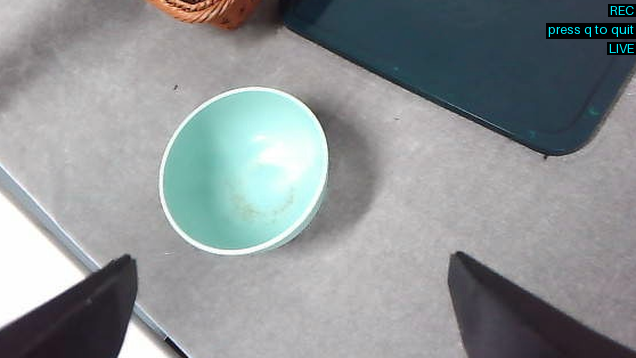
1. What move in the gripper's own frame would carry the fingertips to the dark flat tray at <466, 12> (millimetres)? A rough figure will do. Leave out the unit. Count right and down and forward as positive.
(135, -25, 307)
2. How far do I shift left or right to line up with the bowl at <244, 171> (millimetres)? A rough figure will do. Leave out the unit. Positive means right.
-38
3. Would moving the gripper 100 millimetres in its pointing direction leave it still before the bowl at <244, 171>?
Yes
